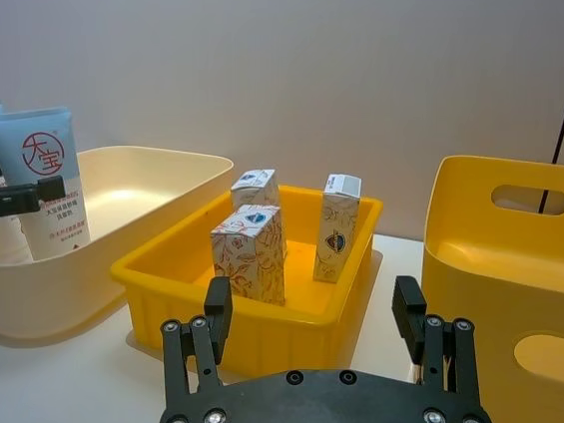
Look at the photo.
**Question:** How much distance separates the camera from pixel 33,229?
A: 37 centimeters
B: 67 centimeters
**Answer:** A: 37 centimeters

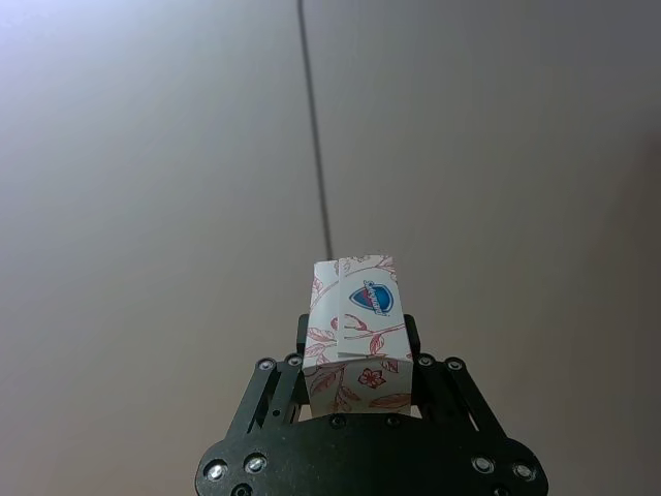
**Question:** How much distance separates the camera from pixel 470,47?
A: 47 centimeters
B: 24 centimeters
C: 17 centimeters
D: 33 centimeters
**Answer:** A: 47 centimeters

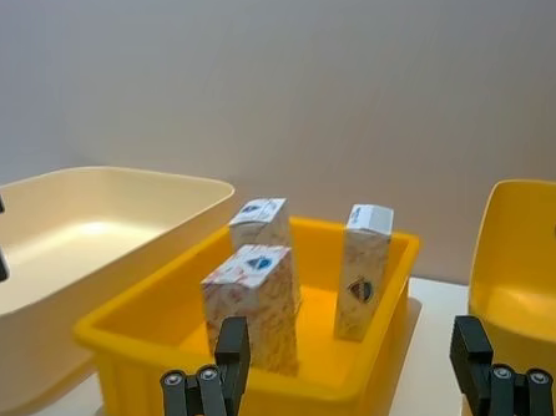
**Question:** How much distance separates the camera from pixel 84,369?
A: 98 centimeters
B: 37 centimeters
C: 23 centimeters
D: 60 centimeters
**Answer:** B: 37 centimeters

